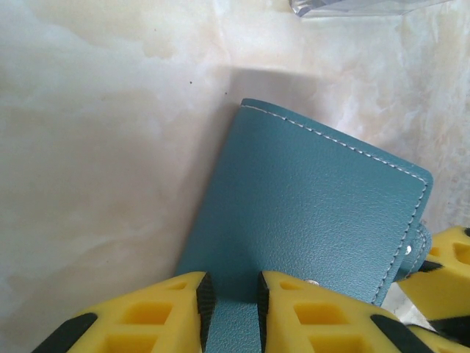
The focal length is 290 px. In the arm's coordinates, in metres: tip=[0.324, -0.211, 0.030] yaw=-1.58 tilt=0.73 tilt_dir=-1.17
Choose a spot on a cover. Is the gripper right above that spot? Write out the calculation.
Cover: at (316, 213)
Where the gripper would land: (232, 284)
Error right in the image ≈ 0.023 m
Error up in the image ≈ 0.023 m
Image right, in the arm's axes = (cos(yaw), sin(yaw)) = (cos(-1.58), sin(-1.58)) = (-0.009, -1.000)
Image up, in the arm's axes = (-sin(yaw), cos(yaw)) = (1.000, -0.009)
Move = error right · image right + error up · image up = 0.023 · (-0.009, -1.000) + 0.023 · (1.000, -0.009) = (0.023, -0.023) m
Goal = tip + move = (0.324, -0.211) + (0.023, -0.023) = (0.347, -0.234) m
Length of the move = √(0.023² + (-0.023)²) = 0.033 m
Lined up (within 0.02 m)? 0.033 ≥ 0.02, so no
